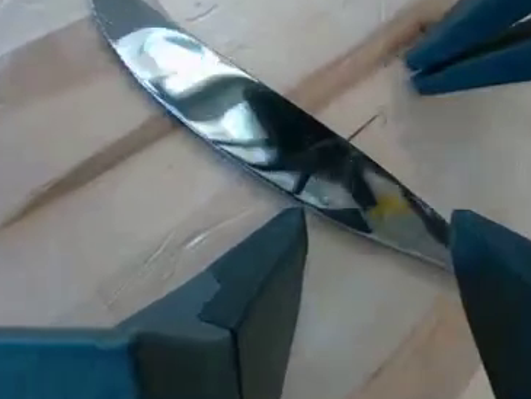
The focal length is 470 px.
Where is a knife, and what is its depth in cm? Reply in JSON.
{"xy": [243, 117], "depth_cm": 10.4}
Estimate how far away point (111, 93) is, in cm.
9.2
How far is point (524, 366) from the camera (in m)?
0.07
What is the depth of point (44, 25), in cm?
8.7
